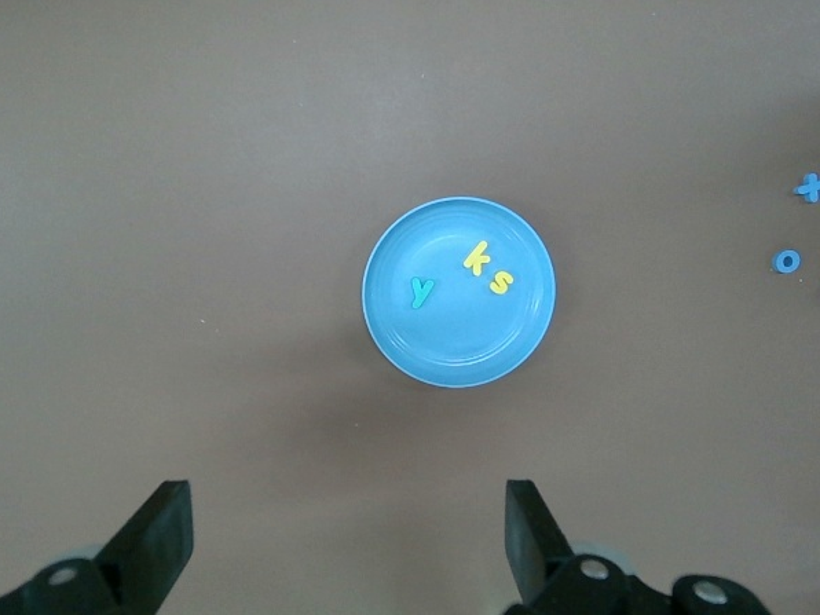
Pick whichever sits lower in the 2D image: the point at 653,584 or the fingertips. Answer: the point at 653,584
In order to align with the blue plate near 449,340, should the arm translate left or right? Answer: right
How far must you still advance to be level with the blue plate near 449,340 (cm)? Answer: 40.3
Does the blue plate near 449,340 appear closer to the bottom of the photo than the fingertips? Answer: no
